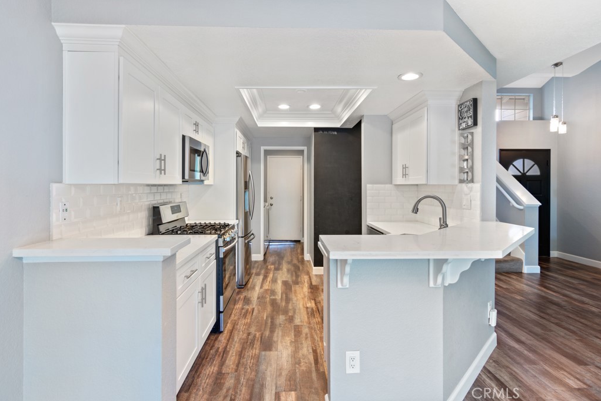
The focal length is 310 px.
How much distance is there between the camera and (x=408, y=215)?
12.6 ft

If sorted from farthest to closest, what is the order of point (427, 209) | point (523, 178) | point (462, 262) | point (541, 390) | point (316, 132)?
point (523, 178), point (316, 132), point (427, 209), point (541, 390), point (462, 262)

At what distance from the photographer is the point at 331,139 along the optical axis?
4.74 metres

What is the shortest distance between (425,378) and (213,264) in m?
1.77

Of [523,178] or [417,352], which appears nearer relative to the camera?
[417,352]

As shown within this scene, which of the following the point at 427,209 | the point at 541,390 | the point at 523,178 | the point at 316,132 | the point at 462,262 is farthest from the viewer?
the point at 523,178

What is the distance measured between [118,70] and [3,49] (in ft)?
1.53

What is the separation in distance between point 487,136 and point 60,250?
118 inches

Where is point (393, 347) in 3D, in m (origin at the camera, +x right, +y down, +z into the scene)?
(0.48, 0.76, 1.61)

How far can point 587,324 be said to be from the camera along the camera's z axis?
2.85 meters

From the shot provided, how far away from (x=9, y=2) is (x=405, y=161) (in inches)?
127

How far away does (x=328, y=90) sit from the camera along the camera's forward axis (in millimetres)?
3069

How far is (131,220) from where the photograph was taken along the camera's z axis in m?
2.50

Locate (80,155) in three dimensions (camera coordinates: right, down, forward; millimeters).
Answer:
(-1201, -245, 1716)

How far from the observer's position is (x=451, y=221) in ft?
10.2

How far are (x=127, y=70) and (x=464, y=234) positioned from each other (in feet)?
7.00

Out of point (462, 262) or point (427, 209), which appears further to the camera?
point (427, 209)

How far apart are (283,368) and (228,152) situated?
252 centimetres

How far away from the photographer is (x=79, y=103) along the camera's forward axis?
5.61ft

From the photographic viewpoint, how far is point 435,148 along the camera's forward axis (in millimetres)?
3007

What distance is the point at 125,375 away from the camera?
1.45 m

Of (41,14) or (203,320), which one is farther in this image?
(203,320)

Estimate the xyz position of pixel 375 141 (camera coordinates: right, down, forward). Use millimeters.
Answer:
(908, -715, 3813)
